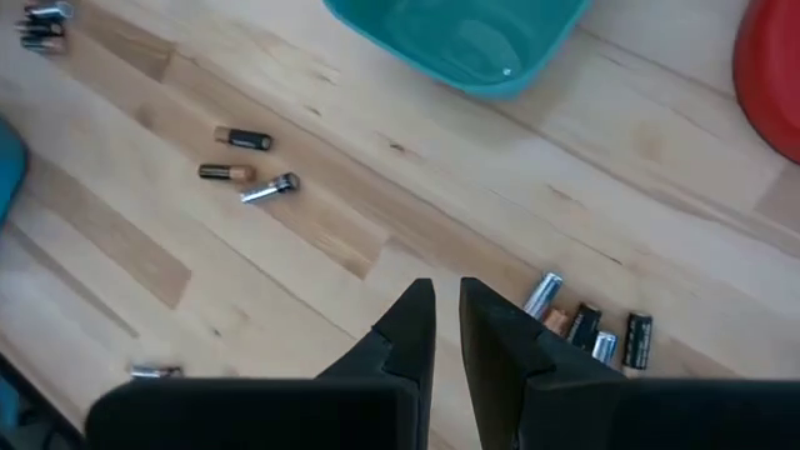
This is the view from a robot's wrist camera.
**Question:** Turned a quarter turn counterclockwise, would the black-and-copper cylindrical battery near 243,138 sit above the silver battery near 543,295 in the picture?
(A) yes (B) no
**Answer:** B

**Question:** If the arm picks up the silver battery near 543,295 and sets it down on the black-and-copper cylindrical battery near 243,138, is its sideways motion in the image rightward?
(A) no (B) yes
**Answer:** A

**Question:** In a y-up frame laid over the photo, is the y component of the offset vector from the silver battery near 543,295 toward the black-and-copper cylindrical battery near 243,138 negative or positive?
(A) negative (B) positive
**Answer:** B

